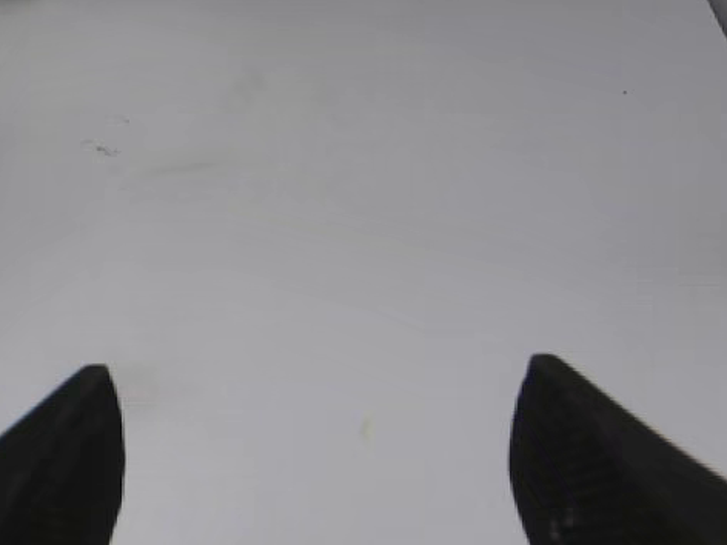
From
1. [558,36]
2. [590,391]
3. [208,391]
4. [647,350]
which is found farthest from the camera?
[558,36]

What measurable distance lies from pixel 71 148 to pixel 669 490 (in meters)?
0.414

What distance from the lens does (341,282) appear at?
389mm

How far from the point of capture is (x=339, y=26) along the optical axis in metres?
0.517

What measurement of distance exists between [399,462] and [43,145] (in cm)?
27.4

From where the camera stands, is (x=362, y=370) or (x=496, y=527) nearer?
(x=496, y=527)

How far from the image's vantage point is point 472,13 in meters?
0.536

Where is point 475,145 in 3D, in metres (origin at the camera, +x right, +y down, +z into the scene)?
(0.067, -0.076, 0.455)

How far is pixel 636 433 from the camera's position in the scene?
97mm

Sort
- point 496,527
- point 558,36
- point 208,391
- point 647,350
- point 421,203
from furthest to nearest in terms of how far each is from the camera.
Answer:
1. point 558,36
2. point 421,203
3. point 647,350
4. point 208,391
5. point 496,527

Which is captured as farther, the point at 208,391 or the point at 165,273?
the point at 165,273

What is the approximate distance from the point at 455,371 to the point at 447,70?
8.86 inches

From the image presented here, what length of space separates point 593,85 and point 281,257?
0.798 ft

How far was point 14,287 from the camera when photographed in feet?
1.225

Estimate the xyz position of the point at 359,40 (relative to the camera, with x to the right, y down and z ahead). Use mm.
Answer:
(-3, -157, 509)

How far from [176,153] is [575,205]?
0.230 m

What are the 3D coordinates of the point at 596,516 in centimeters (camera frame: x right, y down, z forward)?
(2.8, 3.0, 9.5)

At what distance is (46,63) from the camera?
476 mm

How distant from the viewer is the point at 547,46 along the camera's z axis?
1.693ft

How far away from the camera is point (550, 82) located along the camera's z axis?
49.4 centimetres

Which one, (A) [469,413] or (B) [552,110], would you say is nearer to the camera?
(A) [469,413]

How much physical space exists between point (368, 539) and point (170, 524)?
3.21 inches

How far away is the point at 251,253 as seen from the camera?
39.6 centimetres
